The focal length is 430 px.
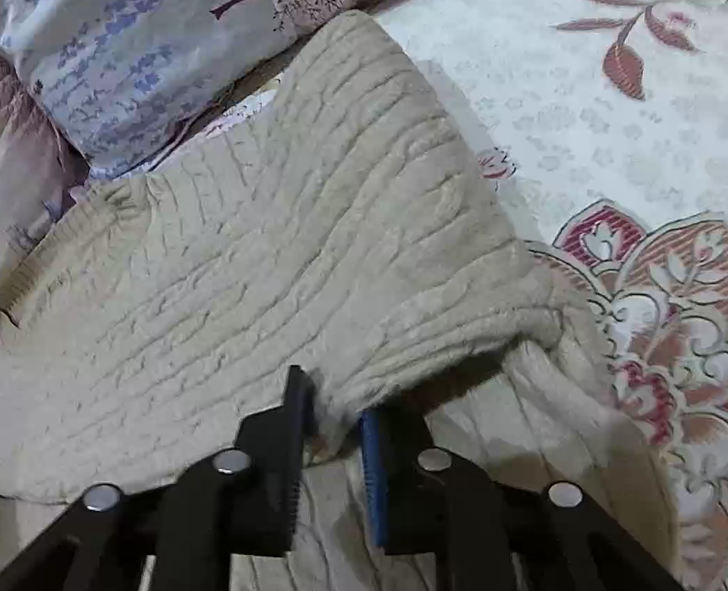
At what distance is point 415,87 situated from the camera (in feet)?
0.410

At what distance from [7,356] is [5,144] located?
6.63 inches

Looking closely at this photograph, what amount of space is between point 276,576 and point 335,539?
0.084 feet

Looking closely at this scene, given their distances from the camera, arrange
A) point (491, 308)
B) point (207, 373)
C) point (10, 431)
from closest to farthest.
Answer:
1. point (491, 308)
2. point (207, 373)
3. point (10, 431)

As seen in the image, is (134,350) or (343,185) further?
(134,350)

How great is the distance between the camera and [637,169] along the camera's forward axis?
4.61 inches

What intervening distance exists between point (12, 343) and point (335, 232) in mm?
301

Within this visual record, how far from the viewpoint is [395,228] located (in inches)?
4.61

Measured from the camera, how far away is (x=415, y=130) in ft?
0.390

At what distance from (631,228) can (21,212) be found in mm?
350

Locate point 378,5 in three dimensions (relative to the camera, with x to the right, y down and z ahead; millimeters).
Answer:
(13, -180, 224)

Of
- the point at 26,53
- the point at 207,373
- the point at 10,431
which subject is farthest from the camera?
the point at 10,431

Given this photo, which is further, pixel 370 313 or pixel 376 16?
pixel 376 16

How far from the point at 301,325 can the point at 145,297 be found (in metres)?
0.099

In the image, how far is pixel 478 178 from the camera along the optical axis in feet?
0.383

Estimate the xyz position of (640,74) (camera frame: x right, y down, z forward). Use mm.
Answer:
(113, -86, 129)

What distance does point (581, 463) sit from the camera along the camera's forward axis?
88mm

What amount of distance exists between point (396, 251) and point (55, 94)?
25.4 centimetres

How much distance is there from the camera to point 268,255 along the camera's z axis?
0.530 feet

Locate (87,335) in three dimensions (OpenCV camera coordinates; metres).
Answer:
(-0.155, 0.024, 0.205)

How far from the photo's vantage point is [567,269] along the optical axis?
0.390ft

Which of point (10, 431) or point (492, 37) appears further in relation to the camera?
point (10, 431)

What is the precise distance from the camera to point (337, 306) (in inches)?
5.17
